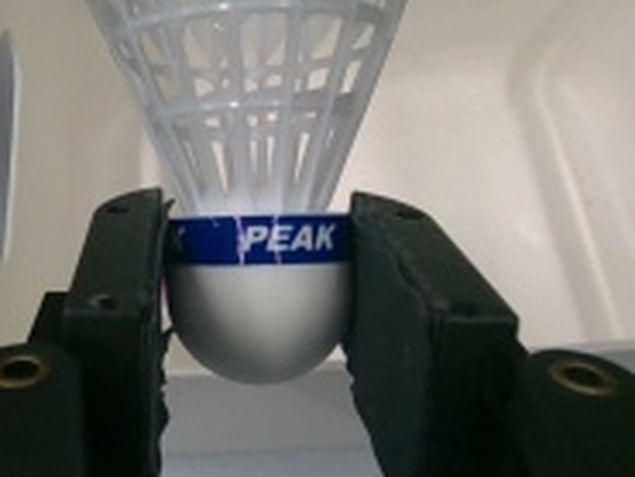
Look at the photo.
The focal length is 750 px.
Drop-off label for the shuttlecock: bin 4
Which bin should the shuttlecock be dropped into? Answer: Bin 4
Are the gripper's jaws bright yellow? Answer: No, they're black
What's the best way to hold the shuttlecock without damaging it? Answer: Grip it gently by its firm rounded base and avoid squeezing the flexible skirt.
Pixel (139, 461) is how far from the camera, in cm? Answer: 7.3 cm
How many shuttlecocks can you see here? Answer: Just one
